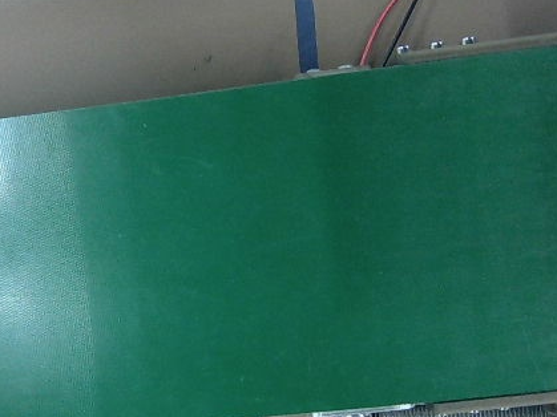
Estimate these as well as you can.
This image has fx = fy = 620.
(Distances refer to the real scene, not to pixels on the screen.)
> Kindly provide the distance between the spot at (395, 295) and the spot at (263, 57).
~15.4 cm
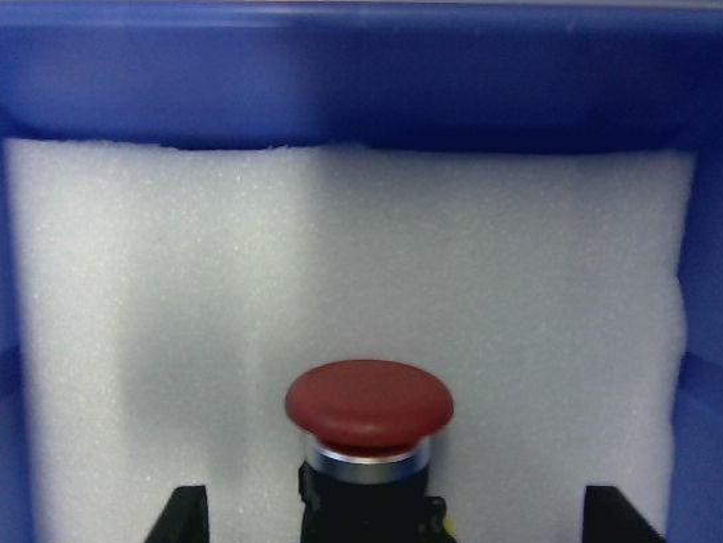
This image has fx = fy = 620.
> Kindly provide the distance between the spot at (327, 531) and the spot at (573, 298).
~8.4 cm
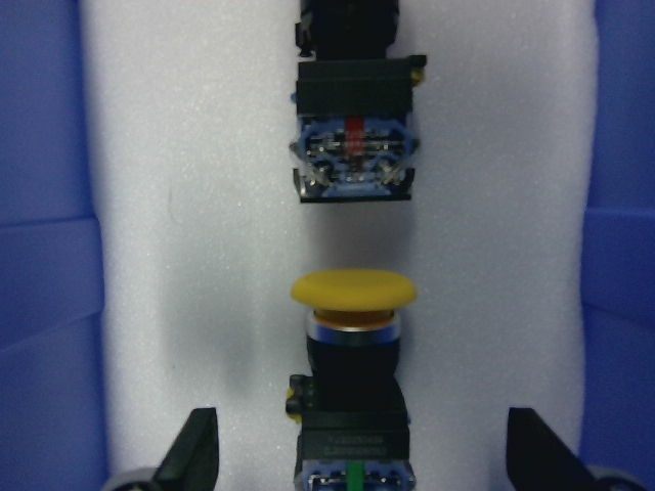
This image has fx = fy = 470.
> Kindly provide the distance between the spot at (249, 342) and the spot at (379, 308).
~5.4 cm
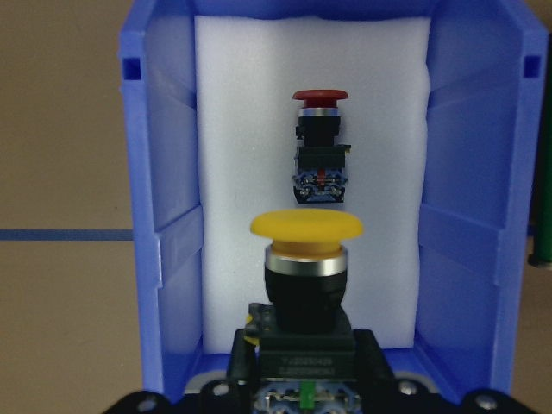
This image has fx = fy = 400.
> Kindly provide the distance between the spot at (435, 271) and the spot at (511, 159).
~11.3 cm
